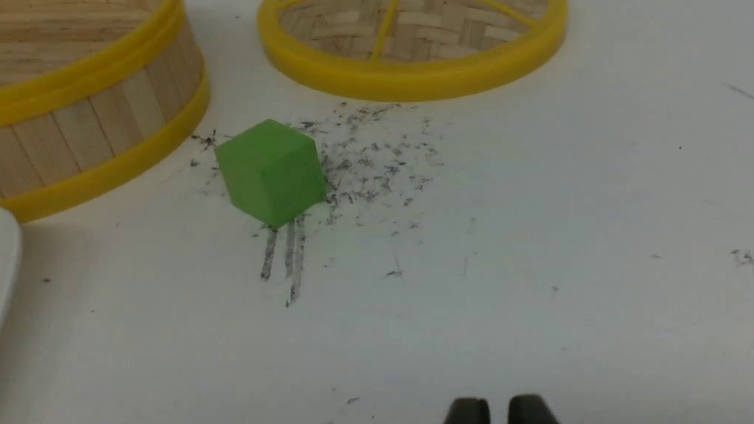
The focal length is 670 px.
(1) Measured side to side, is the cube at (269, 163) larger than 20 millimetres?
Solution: yes
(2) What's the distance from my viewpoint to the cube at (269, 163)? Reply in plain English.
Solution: I'd say 305 millimetres.
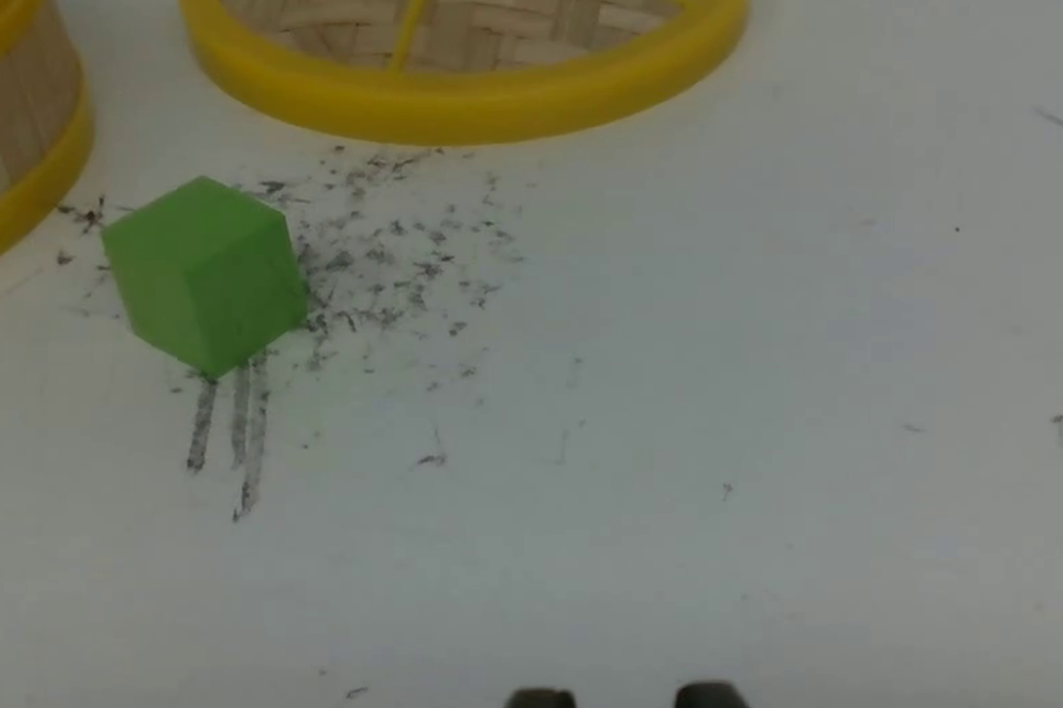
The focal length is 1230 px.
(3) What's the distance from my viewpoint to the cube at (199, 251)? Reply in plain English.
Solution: I'd say 307 millimetres.
